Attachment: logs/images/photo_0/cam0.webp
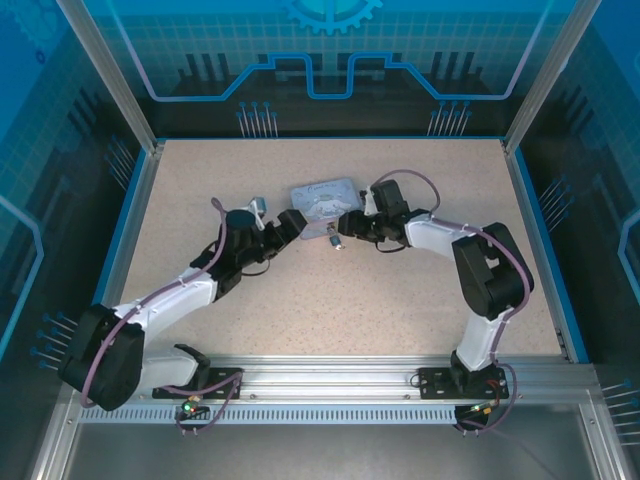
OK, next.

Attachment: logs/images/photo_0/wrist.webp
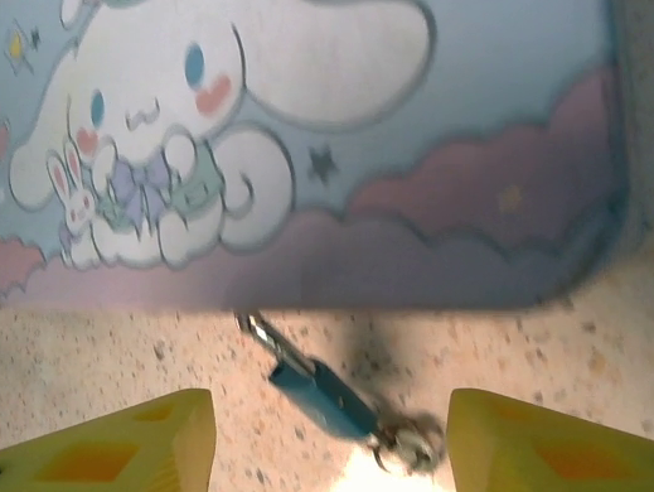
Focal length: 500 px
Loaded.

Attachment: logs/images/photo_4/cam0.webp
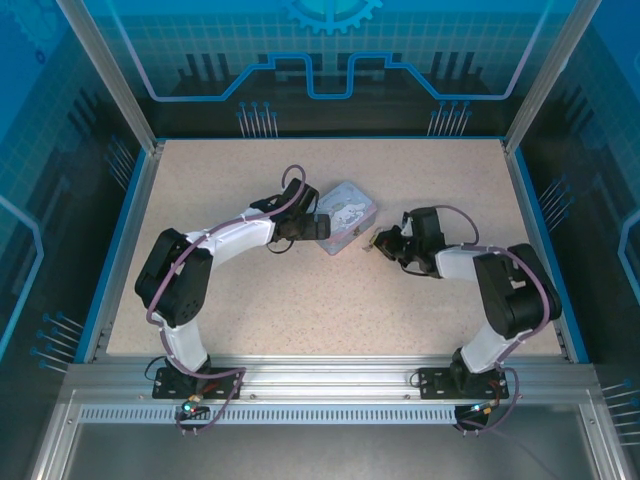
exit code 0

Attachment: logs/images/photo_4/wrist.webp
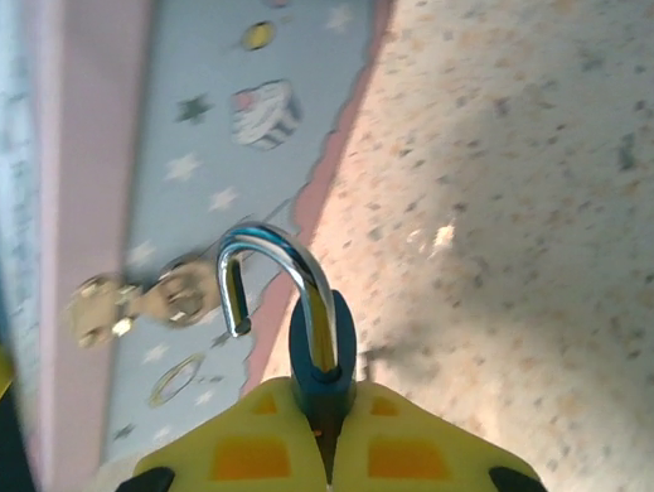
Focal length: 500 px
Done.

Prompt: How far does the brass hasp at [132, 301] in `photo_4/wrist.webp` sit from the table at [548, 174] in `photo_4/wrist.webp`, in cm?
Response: approximately 9.6 cm

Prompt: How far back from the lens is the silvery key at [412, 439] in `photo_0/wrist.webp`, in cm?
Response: approximately 14.3 cm

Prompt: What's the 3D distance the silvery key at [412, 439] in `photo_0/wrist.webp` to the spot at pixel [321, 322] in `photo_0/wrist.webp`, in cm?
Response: approximately 4.6 cm

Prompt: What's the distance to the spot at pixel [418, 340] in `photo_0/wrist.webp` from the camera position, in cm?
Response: approximately 14.6 cm

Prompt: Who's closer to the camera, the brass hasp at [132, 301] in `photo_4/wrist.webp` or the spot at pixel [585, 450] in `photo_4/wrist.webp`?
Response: the spot at pixel [585, 450] in `photo_4/wrist.webp`

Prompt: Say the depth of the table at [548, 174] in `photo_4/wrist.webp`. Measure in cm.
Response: approximately 9.3 cm

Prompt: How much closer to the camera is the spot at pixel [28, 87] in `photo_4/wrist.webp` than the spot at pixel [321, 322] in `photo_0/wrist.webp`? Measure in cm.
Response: 8.2 cm

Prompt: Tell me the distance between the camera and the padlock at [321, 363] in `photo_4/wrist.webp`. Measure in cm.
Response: approximately 7.9 cm

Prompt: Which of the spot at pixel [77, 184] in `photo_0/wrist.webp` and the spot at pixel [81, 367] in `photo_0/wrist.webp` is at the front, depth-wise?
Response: the spot at pixel [77, 184] in `photo_0/wrist.webp`

